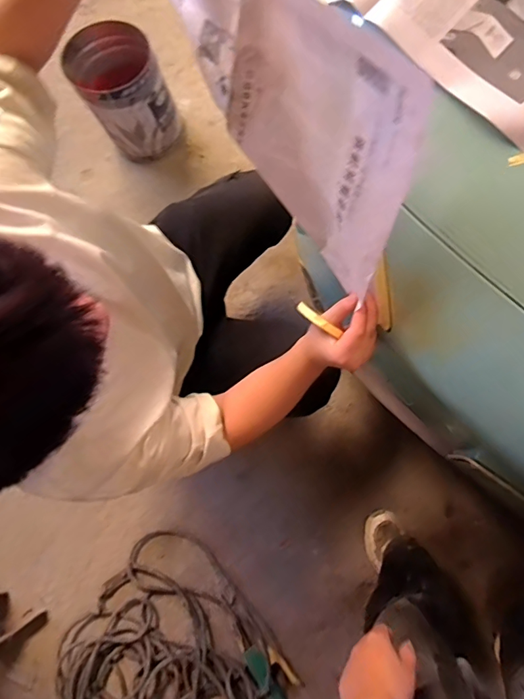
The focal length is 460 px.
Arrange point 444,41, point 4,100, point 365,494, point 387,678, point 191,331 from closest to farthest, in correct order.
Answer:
point 444,41 → point 387,678 → point 4,100 → point 191,331 → point 365,494

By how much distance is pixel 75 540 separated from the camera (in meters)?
1.47

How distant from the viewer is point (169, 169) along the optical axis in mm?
1641

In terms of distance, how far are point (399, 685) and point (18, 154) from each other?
2.518 ft

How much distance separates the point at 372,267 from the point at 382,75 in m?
0.21

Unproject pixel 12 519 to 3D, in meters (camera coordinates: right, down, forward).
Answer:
(-0.701, 0.471, 1.464)

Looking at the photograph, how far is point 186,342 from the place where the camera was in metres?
0.93

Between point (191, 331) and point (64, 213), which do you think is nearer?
point (64, 213)

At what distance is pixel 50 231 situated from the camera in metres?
0.60

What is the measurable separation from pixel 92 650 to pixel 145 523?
13.11 inches

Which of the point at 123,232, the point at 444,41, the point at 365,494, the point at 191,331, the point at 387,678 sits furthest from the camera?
the point at 365,494

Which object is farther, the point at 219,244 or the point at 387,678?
the point at 219,244

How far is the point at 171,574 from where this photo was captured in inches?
53.67

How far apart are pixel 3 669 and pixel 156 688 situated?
0.43m

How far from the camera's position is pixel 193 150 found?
162.1 centimetres

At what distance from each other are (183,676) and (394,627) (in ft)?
2.34

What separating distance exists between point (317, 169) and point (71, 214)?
1.175 ft

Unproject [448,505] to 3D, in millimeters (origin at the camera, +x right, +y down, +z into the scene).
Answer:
(527, 426, 1301)

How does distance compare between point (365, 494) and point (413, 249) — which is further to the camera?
point (365, 494)

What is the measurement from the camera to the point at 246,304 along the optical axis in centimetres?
146.9

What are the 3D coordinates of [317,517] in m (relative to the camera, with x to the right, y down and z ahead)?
(0.163, 0.453, 1.330)

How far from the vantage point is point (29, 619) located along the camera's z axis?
1.42m

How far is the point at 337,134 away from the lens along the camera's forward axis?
45.6 centimetres
